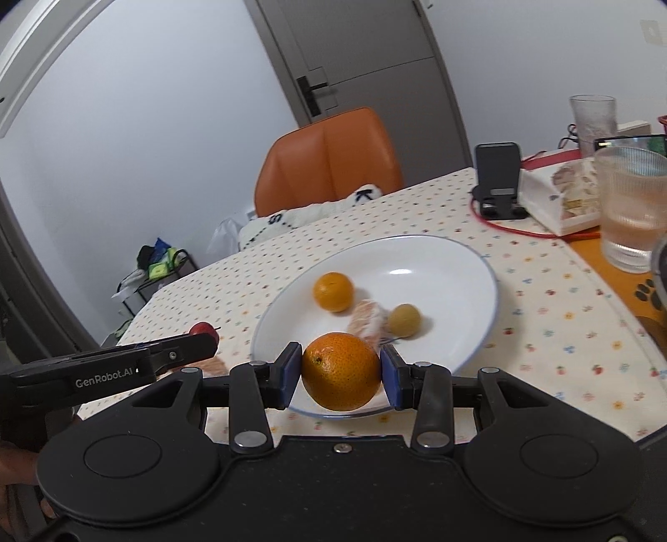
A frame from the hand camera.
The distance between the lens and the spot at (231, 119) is 4.9 feet.
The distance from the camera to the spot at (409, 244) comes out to 1.0 feet.
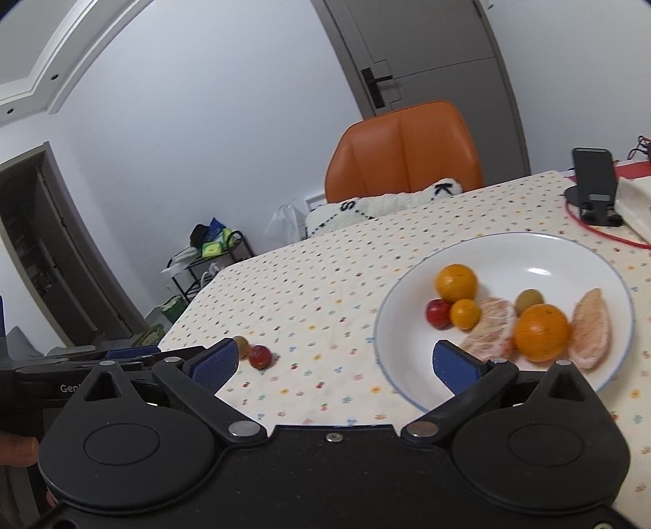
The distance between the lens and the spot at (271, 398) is 0.9 feet.
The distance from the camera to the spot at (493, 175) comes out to 5.1 feet.
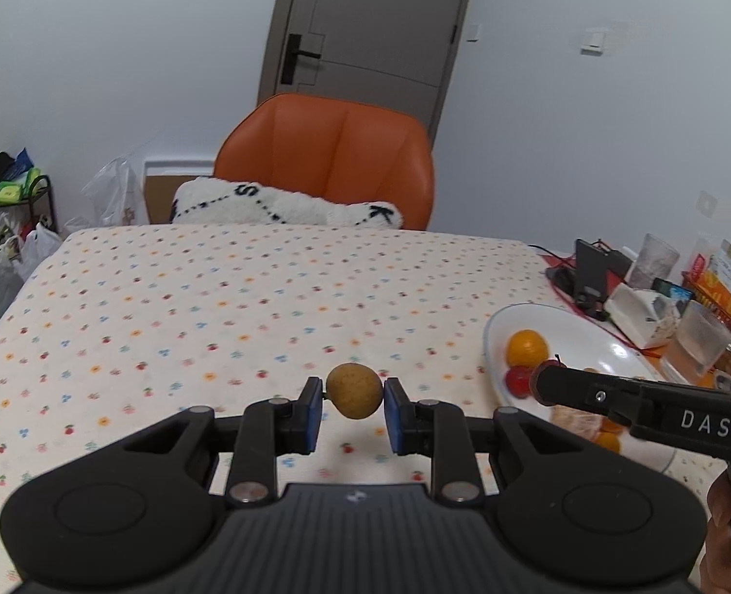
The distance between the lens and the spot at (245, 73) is 4.1 feet.
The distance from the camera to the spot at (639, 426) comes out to 0.3 feet.
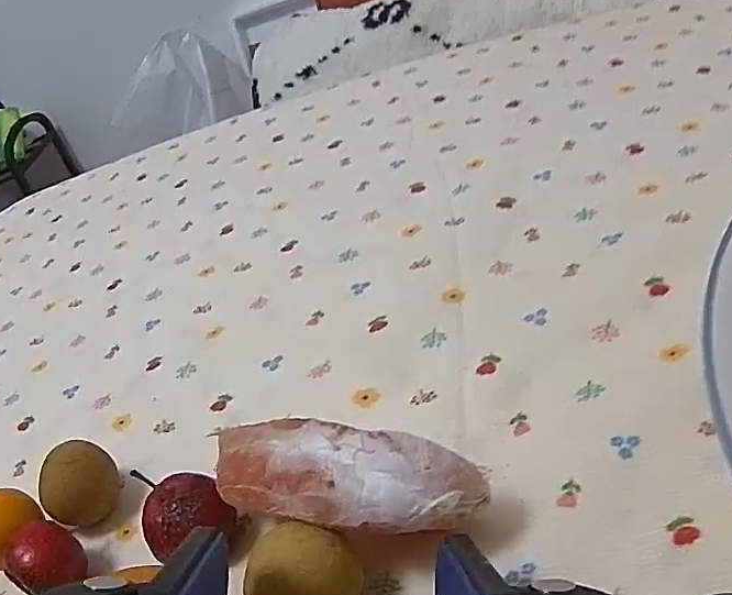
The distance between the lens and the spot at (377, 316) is 0.9 feet.
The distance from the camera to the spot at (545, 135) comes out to 1.1 feet.
